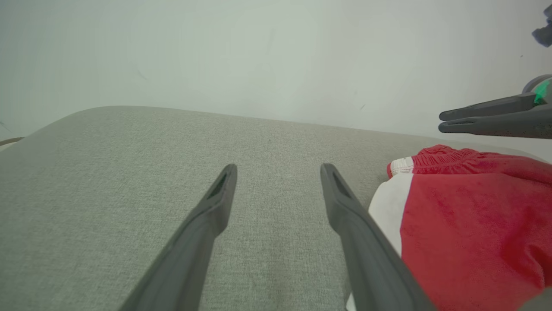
farther one between the spot at (425,140) and the spot at (146,34): the spot at (146,34)
Distance (the spot at (302,18), the spot at (146,34)): 13.1 inches
nearer of the spot at (155,240) and the spot at (147,19): the spot at (155,240)
distance from camera to the spot at (302,18): 17.1 inches
